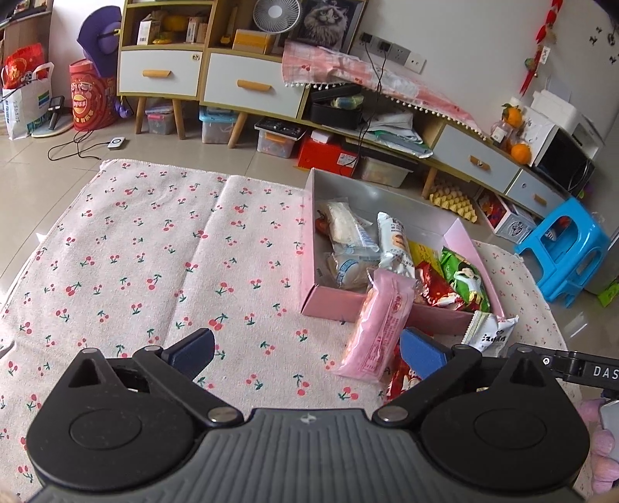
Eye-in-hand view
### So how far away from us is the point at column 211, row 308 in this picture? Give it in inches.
9.5 inches.

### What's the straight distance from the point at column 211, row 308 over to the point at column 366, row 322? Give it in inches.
5.2 inches.

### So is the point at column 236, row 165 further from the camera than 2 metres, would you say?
No.

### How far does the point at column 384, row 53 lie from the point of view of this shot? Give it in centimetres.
93.7 centimetres.

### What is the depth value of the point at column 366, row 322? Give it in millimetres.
216 millimetres.

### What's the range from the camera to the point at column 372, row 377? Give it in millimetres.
216 millimetres.

